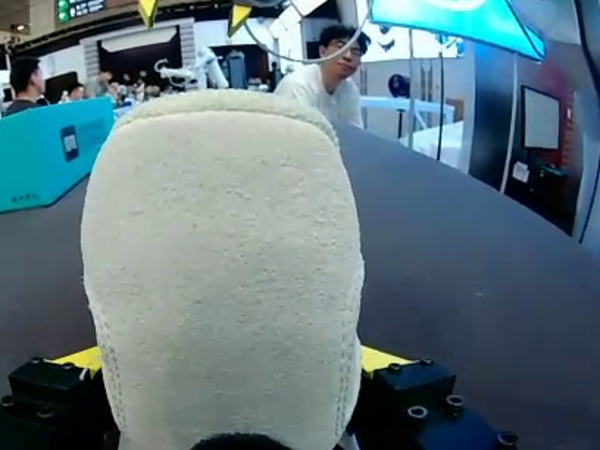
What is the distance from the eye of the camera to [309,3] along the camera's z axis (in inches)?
195.38

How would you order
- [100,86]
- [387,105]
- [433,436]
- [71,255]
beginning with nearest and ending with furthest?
[433,436] < [71,255] < [387,105] < [100,86]

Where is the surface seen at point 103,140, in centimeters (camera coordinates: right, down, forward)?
(-39.7, -18.0, 53.2)

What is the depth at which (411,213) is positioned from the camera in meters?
0.316

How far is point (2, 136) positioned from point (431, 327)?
0.508 meters

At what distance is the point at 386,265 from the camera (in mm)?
227

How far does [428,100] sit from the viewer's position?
327.1 centimetres

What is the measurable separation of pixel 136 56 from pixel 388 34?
4914 millimetres

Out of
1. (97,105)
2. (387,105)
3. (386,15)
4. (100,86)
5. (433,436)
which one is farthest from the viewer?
(100,86)

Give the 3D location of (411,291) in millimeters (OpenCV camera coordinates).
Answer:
(77, 44, 199)

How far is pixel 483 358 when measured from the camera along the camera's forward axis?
5.58 inches

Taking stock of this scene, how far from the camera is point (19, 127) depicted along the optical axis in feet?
0.868

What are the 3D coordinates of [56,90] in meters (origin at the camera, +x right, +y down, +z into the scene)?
(-4.326, -2.577, 4.029)

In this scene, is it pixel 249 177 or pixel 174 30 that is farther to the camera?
pixel 174 30

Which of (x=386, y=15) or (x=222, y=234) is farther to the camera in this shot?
(x=386, y=15)

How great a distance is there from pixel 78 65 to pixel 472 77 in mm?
6867

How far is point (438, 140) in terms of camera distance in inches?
69.49

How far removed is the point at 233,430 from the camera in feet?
0.171

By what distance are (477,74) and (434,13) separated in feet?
1.915

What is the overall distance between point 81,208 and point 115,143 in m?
0.354

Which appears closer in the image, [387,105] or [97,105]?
[97,105]

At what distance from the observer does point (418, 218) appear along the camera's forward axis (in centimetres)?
30.8

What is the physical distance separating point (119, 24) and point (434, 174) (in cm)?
699.6
